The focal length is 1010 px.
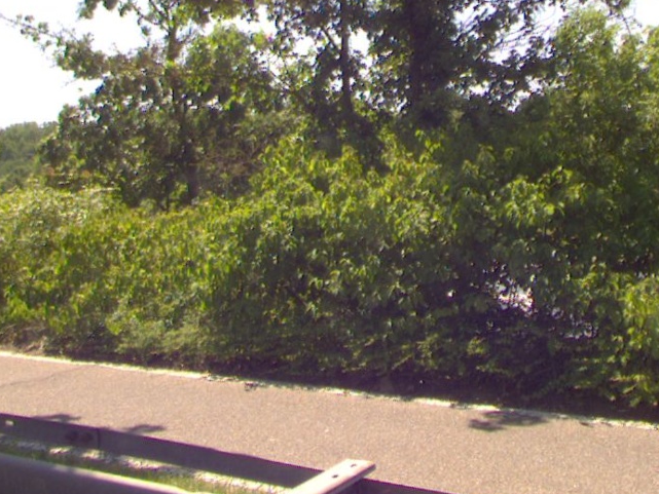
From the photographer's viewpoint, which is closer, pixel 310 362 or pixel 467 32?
pixel 310 362

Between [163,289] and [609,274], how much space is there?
379 cm

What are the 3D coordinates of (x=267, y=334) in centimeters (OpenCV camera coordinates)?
(-43, 58, 706)

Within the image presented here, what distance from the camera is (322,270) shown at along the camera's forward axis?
25.7ft

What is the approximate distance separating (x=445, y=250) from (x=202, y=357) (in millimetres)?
2065

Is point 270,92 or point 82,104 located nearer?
point 270,92

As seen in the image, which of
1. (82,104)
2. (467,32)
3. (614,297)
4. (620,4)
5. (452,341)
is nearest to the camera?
(614,297)

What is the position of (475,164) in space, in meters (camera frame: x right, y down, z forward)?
(1.02, -0.56, 7.06)

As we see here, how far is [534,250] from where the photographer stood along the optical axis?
6240 mm

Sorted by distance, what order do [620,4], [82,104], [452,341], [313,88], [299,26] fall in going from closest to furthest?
1. [452,341]
2. [620,4]
3. [299,26]
4. [313,88]
5. [82,104]

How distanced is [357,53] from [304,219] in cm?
318

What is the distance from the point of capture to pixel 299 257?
282 inches

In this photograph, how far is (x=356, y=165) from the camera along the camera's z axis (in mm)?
7262

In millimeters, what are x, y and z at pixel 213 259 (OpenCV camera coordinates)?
(-958, 98, 8309)

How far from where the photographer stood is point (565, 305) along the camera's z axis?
6.05m

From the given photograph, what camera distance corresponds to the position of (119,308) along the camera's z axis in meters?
8.29

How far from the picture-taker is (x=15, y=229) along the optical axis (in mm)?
9327

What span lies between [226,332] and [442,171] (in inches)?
75.5

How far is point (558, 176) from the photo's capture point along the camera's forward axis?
6649mm

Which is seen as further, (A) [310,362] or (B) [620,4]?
(B) [620,4]

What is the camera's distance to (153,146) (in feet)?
52.8

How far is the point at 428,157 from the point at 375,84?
7.96 ft

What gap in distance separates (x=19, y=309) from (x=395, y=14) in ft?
13.4
